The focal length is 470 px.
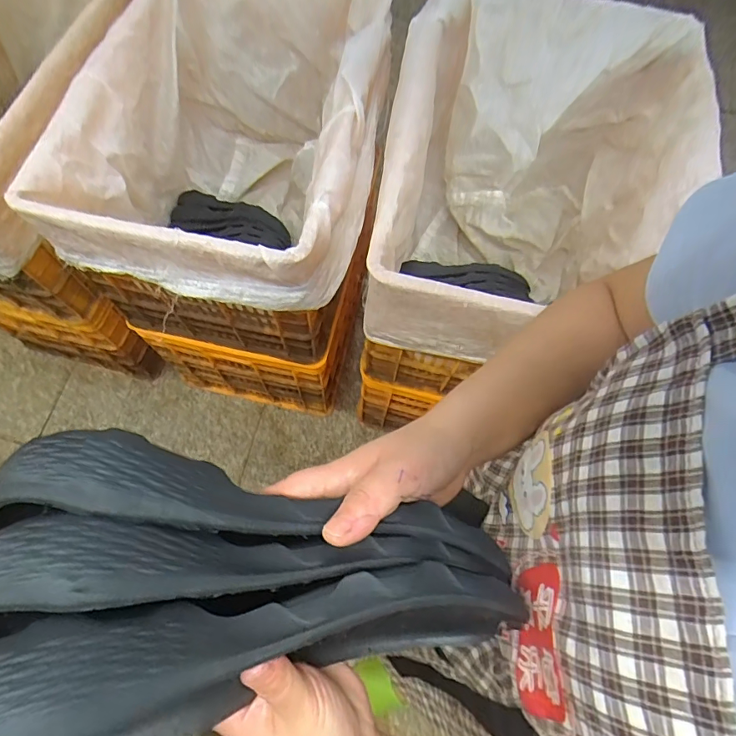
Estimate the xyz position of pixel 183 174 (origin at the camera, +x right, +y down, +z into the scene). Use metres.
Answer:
(-0.450, -0.471, 1.087)

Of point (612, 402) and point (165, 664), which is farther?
point (612, 402)

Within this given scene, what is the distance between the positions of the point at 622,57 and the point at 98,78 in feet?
3.103

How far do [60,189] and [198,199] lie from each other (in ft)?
1.167

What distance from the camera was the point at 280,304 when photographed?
0.723 meters

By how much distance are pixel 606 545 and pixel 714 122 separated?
83.7 centimetres

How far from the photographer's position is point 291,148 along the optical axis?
115.1 cm

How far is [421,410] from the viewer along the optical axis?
1163 mm

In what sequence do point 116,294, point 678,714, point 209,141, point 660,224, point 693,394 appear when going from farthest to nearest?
1. point 209,141
2. point 116,294
3. point 660,224
4. point 693,394
5. point 678,714

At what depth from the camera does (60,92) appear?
2.543 ft

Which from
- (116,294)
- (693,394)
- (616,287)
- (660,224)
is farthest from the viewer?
(116,294)

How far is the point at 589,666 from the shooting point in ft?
0.684

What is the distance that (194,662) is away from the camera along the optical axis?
0.182 metres

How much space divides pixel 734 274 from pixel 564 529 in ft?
0.487

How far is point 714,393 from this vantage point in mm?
197

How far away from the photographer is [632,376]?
0.788 ft

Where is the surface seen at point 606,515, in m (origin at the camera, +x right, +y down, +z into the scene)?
(0.105, 0.065, 0.217)

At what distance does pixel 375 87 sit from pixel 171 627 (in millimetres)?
847

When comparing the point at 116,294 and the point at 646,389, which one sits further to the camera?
the point at 116,294

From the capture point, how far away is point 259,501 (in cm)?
24.3

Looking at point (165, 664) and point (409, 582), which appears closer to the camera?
point (165, 664)

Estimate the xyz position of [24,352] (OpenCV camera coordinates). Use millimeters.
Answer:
(-1118, -51, 1452)

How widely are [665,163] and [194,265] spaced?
2.495ft
